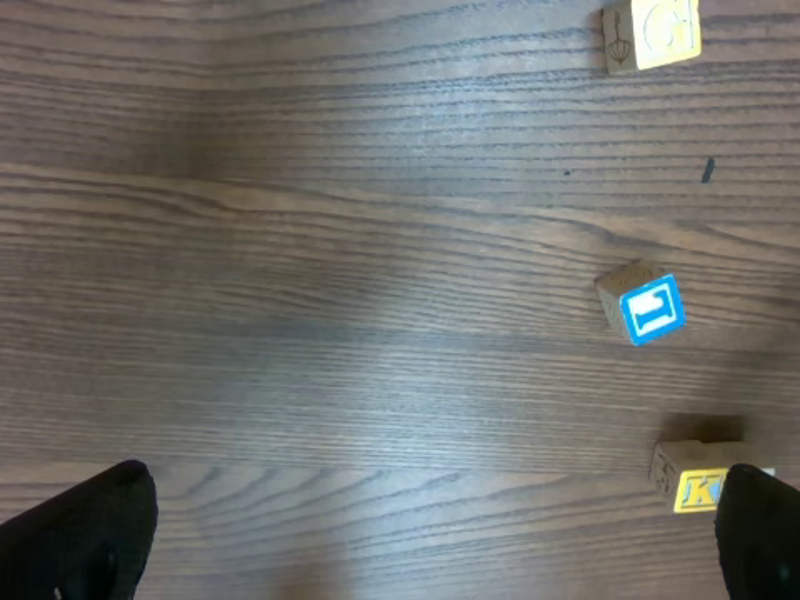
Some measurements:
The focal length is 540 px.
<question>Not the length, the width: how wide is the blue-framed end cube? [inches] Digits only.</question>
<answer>1.2</answer>
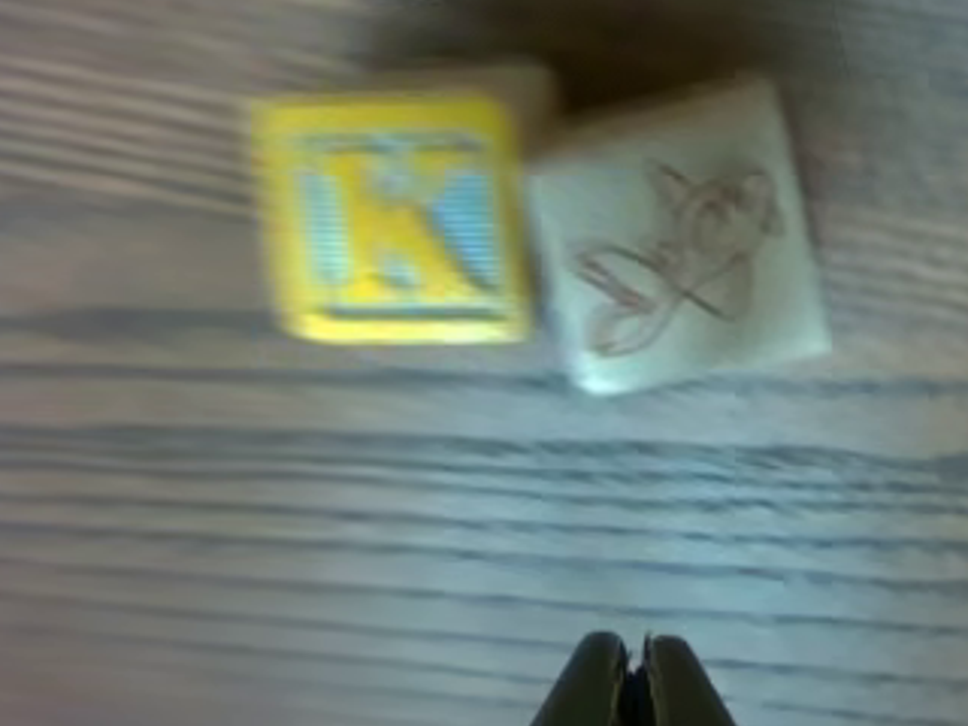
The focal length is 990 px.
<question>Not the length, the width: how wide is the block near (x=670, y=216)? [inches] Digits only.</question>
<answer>1.2</answer>
